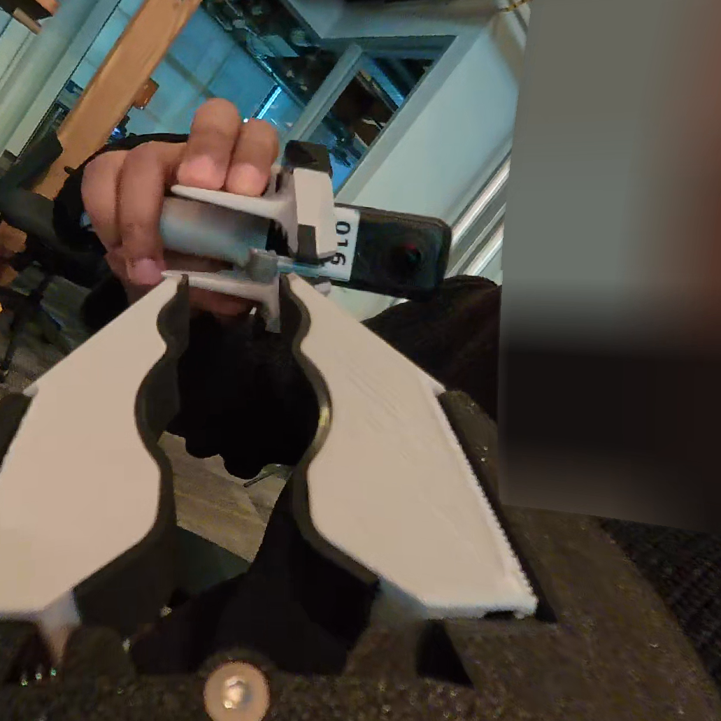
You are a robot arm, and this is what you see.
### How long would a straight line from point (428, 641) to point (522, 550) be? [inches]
0.7

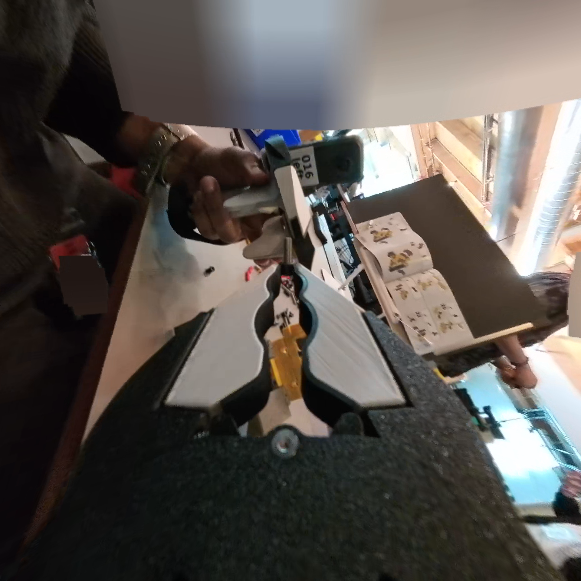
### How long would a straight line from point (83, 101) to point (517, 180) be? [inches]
176.4

